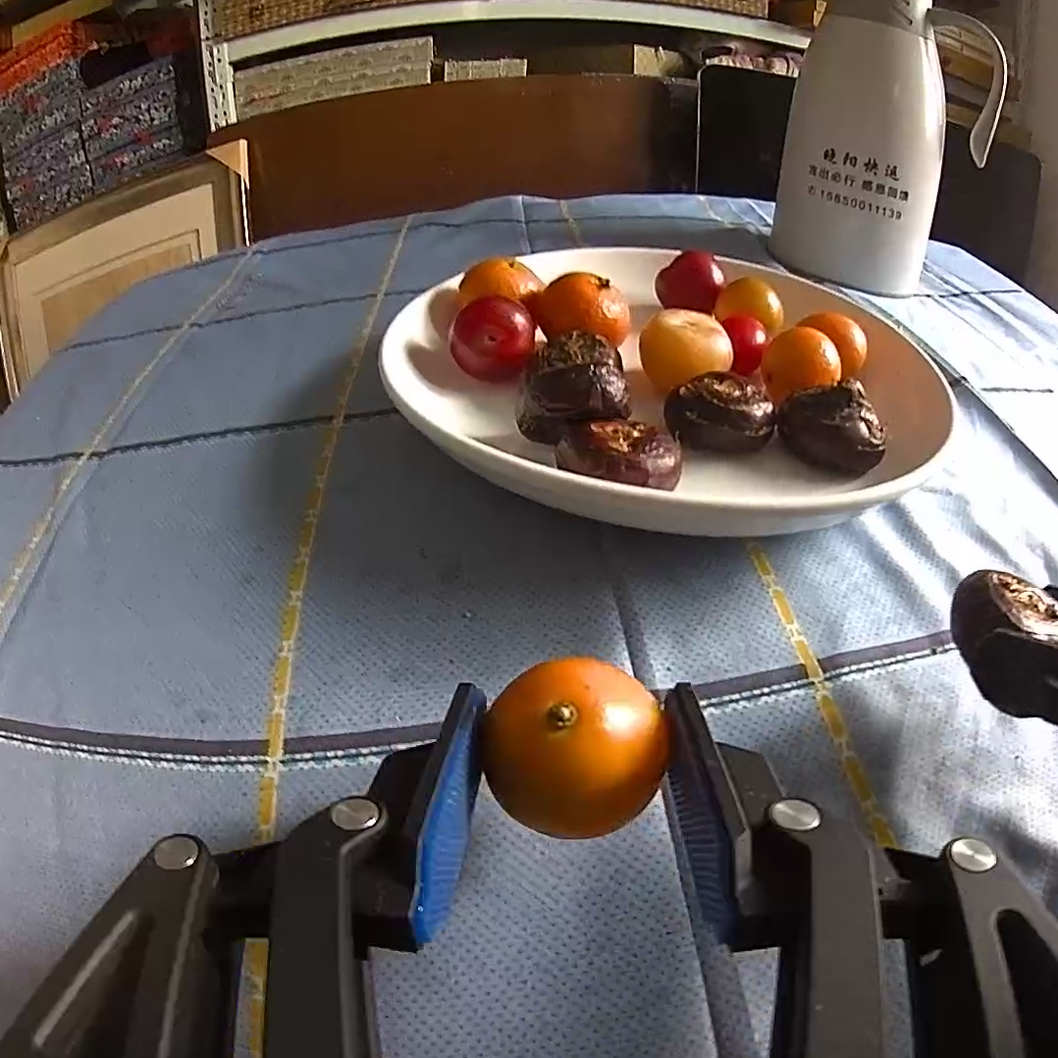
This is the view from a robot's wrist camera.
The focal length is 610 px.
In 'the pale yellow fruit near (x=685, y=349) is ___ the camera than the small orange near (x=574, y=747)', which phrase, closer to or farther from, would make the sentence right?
farther from
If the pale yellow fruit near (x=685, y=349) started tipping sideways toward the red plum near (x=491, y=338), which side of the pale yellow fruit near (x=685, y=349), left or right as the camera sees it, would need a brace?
left
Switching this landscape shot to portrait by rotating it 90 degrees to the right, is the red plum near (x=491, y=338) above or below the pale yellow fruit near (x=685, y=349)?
above
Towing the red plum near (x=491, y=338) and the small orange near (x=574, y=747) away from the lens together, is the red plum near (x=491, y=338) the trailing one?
no
